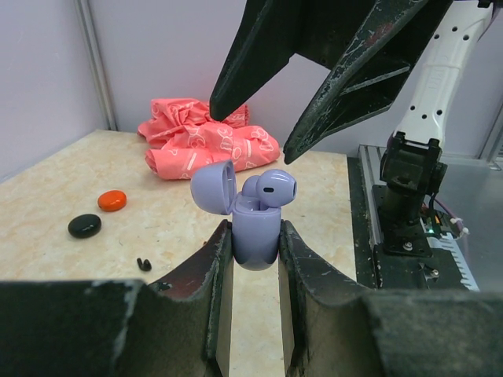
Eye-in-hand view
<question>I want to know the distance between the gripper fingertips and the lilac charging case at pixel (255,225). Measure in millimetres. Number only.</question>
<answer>31</answer>
